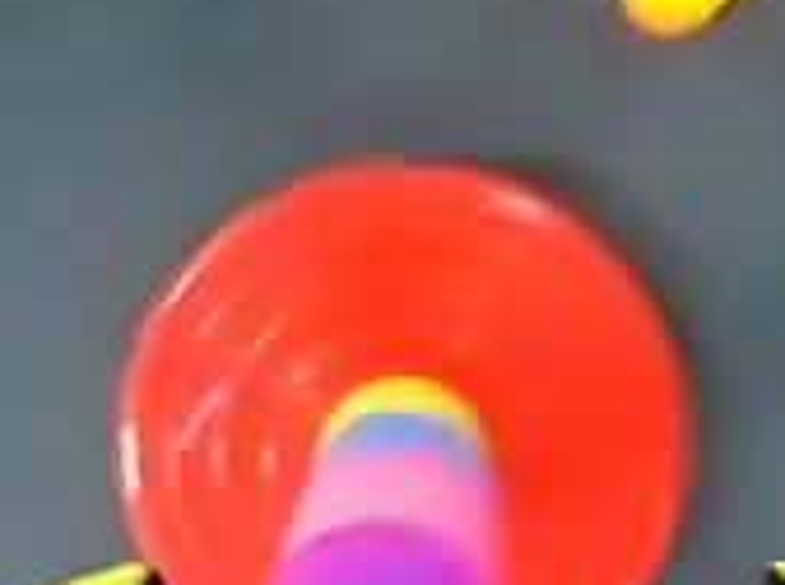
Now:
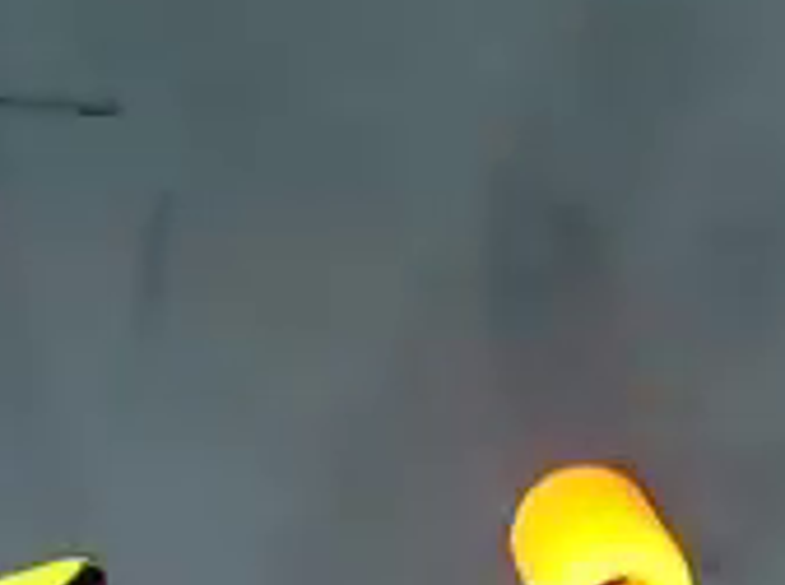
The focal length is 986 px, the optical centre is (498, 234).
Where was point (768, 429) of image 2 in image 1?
out of view
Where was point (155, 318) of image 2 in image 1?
out of view
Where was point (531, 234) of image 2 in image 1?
out of view
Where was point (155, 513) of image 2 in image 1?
[377, 13]
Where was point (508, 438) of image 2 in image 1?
out of view
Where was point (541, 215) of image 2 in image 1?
out of view
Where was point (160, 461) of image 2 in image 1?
out of view
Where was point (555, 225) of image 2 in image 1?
out of view
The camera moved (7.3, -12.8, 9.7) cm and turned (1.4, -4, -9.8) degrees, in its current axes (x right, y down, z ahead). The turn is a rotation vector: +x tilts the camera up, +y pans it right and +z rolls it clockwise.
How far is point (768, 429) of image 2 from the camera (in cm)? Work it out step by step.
Same point in image 1: out of view, so can't triangulate
Estimated depth ~ 21.1 cm
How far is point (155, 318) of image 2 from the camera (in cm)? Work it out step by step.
Same point in image 1: out of view, so can't triangulate
Estimated depth ~ 20.9 cm
